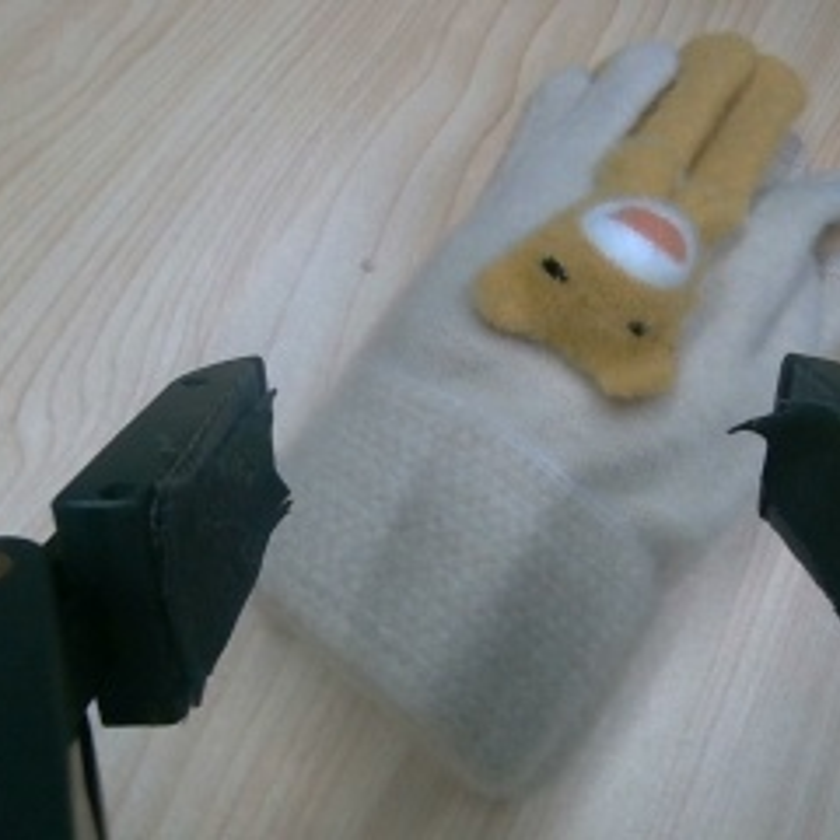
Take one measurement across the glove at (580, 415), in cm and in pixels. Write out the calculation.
True size ≈ 8.3 cm
Endpoints: (406, 293), (729, 520)
Size in the image = sqrt((729 - 406)^2 + (520 - 293)^2) = 395 px
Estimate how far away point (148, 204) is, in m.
0.206
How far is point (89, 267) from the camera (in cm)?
19.7
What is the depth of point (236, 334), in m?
0.193
